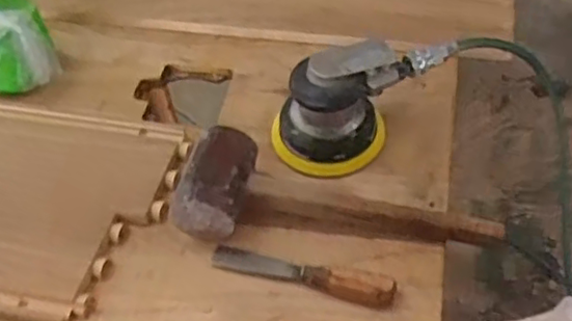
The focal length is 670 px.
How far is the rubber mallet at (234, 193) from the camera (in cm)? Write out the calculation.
Edge pixels: (170, 220), (500, 224)
Real size ≈ 30.6 cm
Size in the image = √((500 - 170)² + (224 - 220)²) = 330 px
Distance from the camera = focal length · real size / size in the image = 670 · 30.6 / 330 = 62.1 cm
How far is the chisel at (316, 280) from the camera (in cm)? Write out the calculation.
Edge pixels: (212, 255), (395, 297)
Real size ≈ 16.7 cm
Size in the image = √((395 - 212)² + (297 - 255)²) = 188 px
Distance from the camera = focal length · real size / size in the image = 670 · 16.7 / 188 = 59.5 cm
